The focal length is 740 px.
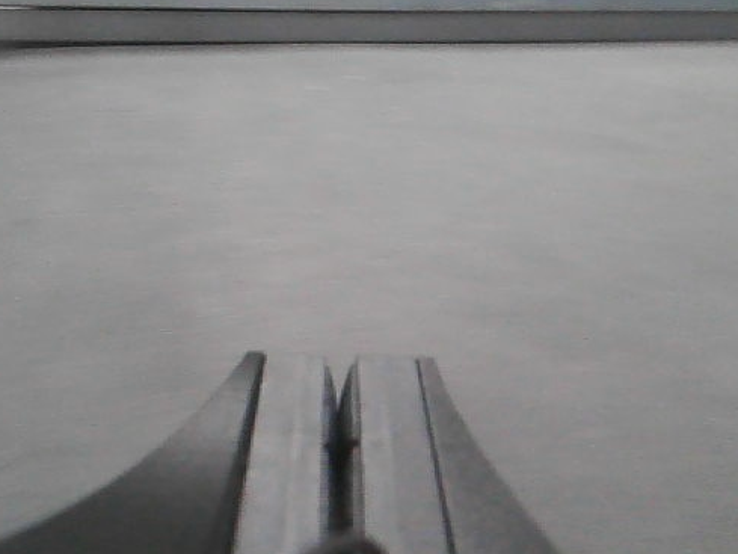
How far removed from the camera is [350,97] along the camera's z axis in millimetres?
763

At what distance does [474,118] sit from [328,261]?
331 millimetres

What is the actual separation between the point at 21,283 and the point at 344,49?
62.1cm

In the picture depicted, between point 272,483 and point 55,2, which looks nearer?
point 272,483

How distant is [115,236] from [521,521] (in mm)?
415

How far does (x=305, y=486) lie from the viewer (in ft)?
0.290

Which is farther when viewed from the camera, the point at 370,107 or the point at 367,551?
the point at 370,107

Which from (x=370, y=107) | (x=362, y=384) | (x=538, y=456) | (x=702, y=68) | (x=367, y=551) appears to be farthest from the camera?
(x=702, y=68)

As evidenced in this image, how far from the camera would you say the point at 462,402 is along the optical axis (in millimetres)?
336

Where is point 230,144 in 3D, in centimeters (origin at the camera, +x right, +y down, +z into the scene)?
(-11.7, -11.2, 61.7)

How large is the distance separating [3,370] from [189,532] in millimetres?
302

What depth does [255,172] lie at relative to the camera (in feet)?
1.860

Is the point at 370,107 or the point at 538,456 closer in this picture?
the point at 538,456

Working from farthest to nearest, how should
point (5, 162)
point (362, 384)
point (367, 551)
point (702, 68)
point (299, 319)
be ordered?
point (702, 68) > point (5, 162) > point (299, 319) > point (362, 384) > point (367, 551)

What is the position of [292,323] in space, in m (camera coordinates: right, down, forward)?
(-0.040, 0.024, 0.382)

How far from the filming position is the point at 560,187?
579mm

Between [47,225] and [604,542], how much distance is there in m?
0.370

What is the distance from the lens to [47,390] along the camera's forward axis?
0.324m

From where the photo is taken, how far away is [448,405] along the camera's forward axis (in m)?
0.109

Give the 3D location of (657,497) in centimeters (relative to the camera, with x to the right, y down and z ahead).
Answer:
(10.9, 8.4, 29.7)

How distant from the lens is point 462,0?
98.5 centimetres

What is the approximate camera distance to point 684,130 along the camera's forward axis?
28.52 inches

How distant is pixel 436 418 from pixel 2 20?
90.7 cm
